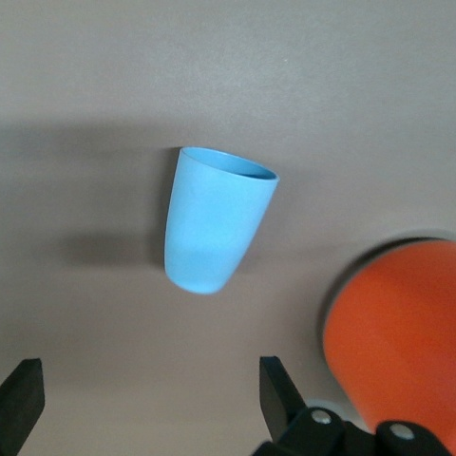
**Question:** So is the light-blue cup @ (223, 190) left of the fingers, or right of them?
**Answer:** right

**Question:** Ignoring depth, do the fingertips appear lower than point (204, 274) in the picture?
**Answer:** yes

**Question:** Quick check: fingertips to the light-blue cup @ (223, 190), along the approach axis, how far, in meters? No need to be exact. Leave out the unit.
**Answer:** 0.10

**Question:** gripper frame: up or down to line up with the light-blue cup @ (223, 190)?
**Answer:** up

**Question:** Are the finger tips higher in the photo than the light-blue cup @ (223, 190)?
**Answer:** no

